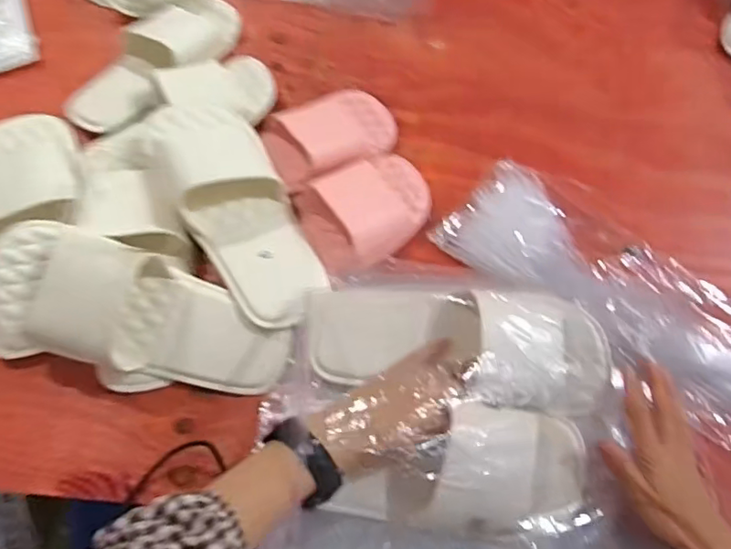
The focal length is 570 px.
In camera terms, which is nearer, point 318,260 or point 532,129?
point 318,260

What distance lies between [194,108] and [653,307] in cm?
53.4

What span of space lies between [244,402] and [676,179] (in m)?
0.524

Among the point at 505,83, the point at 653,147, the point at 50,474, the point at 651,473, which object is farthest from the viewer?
the point at 505,83

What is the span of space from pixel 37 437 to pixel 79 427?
0.036 metres

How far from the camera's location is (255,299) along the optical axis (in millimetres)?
569

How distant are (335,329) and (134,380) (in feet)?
0.646

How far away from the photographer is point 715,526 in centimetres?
43.8

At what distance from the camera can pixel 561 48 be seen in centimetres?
70.2

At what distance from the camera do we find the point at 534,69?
701 millimetres

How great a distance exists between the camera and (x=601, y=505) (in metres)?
0.499

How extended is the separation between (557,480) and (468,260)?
230 millimetres

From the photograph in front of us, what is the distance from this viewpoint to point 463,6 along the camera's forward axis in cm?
73.8

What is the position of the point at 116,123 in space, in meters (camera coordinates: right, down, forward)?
(-0.281, -0.174, 0.678)

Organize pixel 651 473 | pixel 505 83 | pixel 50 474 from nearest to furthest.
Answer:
pixel 651 473, pixel 50 474, pixel 505 83

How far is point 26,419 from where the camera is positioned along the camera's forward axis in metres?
0.585

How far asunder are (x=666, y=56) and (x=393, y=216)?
1.383ft

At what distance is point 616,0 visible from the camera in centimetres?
73.4

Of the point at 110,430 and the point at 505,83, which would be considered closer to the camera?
the point at 110,430

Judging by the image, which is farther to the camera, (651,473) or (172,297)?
(172,297)

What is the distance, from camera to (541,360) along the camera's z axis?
0.505m

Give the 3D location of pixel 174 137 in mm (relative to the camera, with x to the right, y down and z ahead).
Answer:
(-198, -144, 617)

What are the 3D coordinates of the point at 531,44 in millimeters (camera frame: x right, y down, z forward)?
(216, -299, 711)
